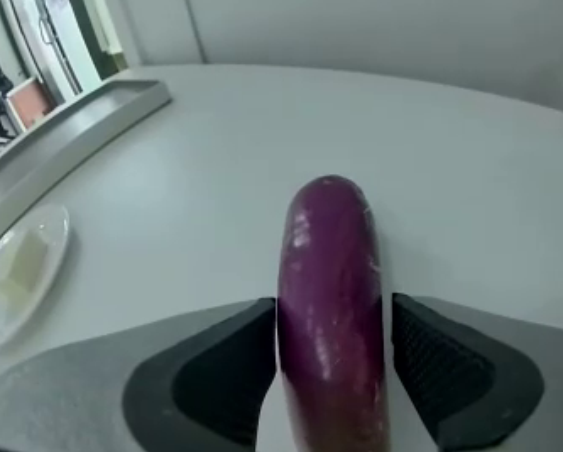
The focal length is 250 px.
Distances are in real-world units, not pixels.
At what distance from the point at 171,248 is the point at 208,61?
0.616 meters

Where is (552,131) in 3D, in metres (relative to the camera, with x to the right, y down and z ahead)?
(0.284, -0.087, 0.166)

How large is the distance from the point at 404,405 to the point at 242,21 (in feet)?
2.176

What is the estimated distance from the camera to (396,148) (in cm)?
20.3

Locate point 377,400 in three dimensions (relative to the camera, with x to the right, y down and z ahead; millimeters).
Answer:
(30, 61, 78)

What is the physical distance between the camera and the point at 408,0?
0.918ft

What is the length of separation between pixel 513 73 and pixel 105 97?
78.8 cm

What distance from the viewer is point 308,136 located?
0.240 meters

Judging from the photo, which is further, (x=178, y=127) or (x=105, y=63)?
(x=105, y=63)

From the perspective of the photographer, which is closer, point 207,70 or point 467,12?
point 467,12

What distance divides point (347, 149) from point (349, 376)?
0.186m

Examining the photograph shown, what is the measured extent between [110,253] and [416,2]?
1.726ft

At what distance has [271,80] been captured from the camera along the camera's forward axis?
1.162 ft

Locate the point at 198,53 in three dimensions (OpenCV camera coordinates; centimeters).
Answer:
(-24.2, -45.0, 58.7)

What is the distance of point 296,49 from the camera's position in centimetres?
45.5

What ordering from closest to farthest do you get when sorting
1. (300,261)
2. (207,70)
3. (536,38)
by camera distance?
(300,261) → (536,38) → (207,70)

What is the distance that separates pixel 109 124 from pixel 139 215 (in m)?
0.201

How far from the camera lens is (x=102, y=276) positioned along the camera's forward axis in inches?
7.39

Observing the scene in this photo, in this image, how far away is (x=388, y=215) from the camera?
16.6 cm

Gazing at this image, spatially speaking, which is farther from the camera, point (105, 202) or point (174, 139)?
point (174, 139)

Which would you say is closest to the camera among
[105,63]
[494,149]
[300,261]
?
[300,261]

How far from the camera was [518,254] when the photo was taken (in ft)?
0.400

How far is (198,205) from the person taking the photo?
21.3cm
